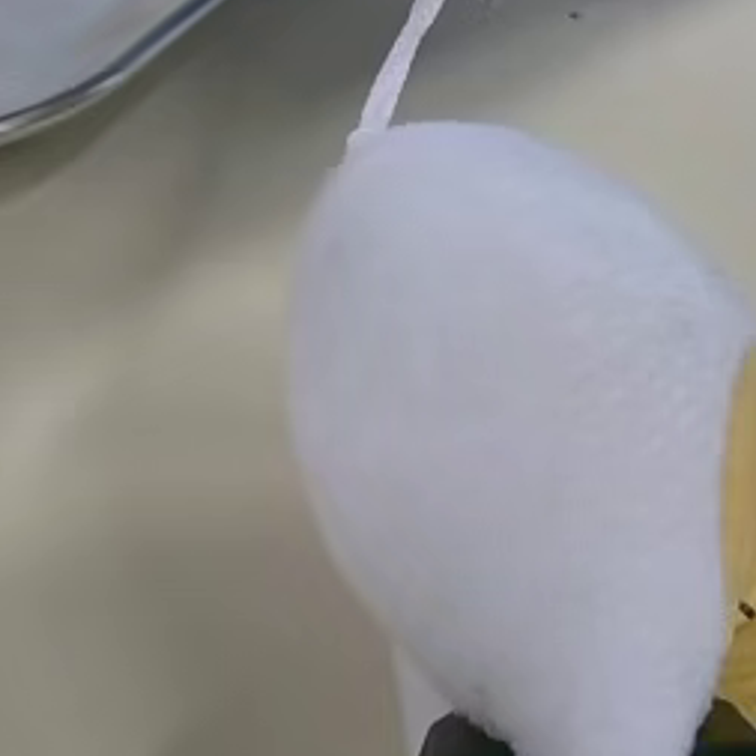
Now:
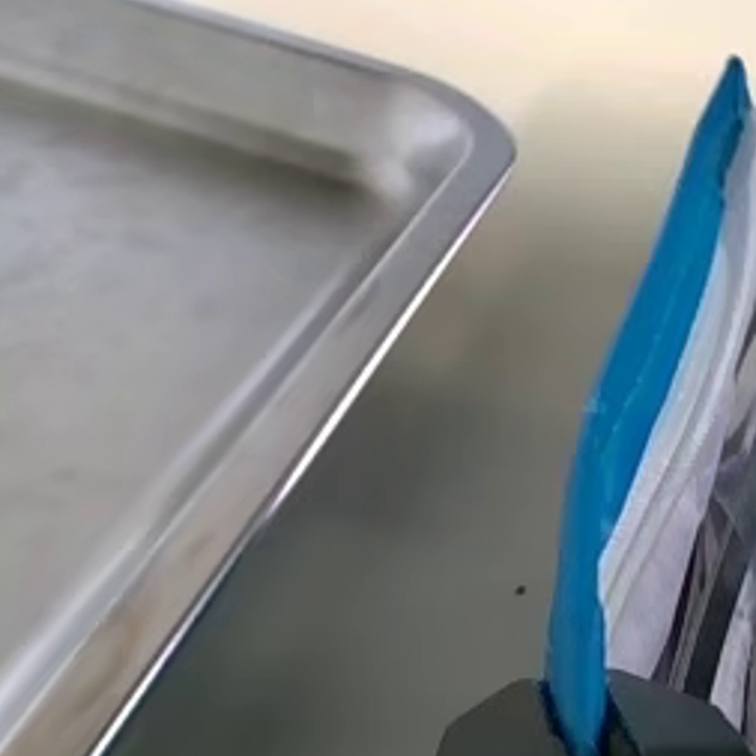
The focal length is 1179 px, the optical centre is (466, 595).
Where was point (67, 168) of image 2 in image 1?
out of view
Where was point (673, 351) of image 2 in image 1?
out of view
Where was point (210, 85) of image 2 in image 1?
out of view
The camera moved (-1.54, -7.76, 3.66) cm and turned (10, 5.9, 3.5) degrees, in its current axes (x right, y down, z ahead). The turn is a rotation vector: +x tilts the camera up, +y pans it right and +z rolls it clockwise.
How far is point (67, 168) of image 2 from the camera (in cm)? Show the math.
Same point in image 1: out of view, so can't triangulate
Depth by eye ≈ 29.9 cm
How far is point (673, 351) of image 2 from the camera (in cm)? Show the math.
Same point in image 1: out of view, so can't triangulate
Depth by eye ≈ 12.5 cm
